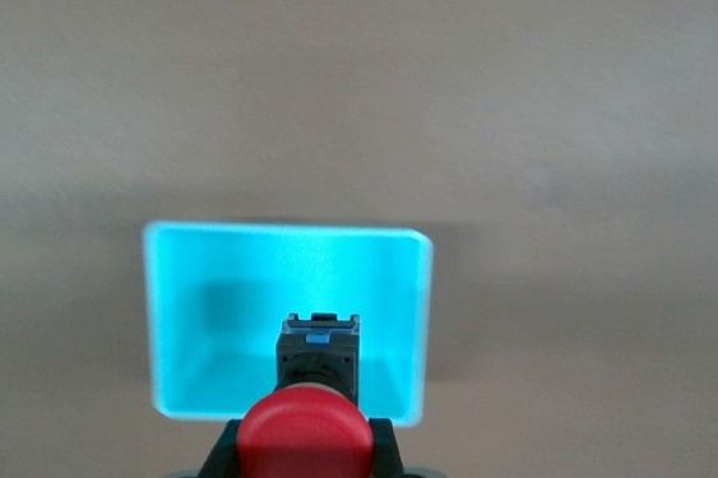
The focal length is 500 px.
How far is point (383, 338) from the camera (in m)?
0.339
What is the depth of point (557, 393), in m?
0.346
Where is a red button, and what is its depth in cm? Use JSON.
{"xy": [304, 439], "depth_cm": 13.7}
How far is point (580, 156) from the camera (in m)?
0.313
